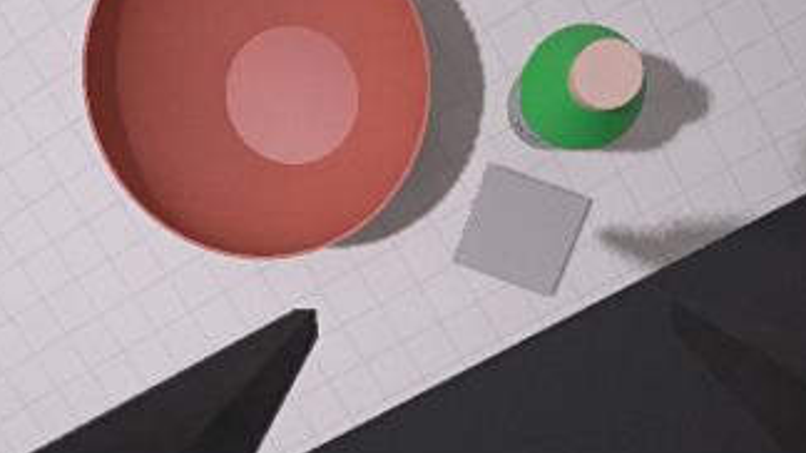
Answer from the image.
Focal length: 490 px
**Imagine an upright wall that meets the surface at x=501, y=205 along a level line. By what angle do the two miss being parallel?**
Approx. 90 deg.

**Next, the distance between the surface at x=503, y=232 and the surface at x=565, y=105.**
Approx. 6.2 inches.

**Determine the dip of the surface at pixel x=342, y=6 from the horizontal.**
Approx. 37 deg.

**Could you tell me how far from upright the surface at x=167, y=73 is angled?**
Approx. 49 deg.

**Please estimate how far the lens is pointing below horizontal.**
Approx. 78 deg.

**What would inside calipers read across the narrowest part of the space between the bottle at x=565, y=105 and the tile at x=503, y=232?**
Approx. 0.9 inches.

